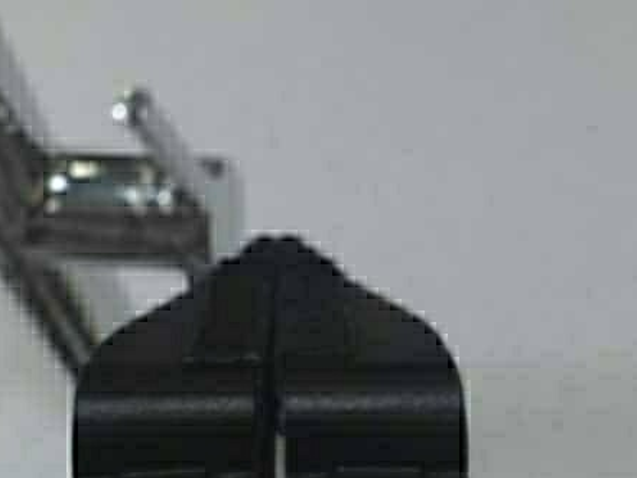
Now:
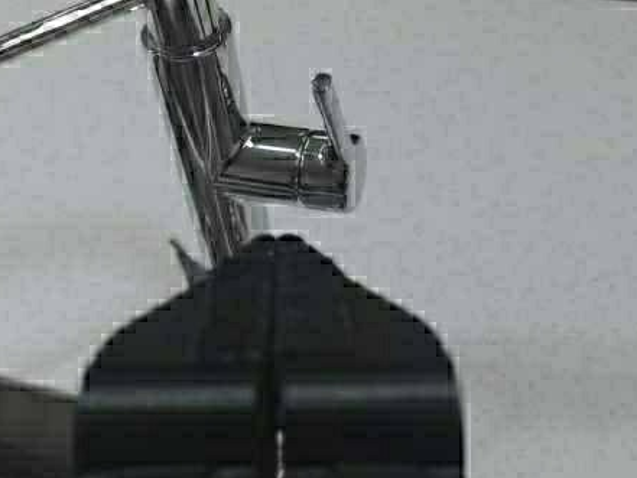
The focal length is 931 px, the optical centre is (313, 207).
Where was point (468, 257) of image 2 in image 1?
[400, 269]
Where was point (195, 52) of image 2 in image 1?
out of view
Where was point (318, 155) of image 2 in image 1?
[160, 198]
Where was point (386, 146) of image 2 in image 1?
[287, 129]
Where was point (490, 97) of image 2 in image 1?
[411, 56]
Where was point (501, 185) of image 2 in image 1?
[434, 169]
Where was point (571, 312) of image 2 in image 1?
[536, 333]
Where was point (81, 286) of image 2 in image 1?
out of view
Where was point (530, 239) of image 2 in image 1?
[476, 238]
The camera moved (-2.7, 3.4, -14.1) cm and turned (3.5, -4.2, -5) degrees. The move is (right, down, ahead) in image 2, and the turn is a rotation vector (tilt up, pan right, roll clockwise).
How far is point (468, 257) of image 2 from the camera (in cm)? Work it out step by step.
Match in image 1: (400, 269)
Lens distortion: small
With the camera's turn undone = (400, 269) rotated by (-3.5, 4.2, 5) degrees = (462, 338)
Disparity in y = 338 - 257 = 81 px
Pixels from centre = 338 - 207 = 131 px
Depth = (focal length · move down - pixels from centre · move ahead) / disparity = (931 · 3.4 - 131 · (-14.1)) / 81 = (3165.4 - (-1847.1)) / 81 = 5012.5 / 81 = 61.9 cm
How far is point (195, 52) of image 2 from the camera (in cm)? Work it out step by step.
Match in image 1: out of view, so can't triangulate
Estimated depth ≈ 38.0 cm
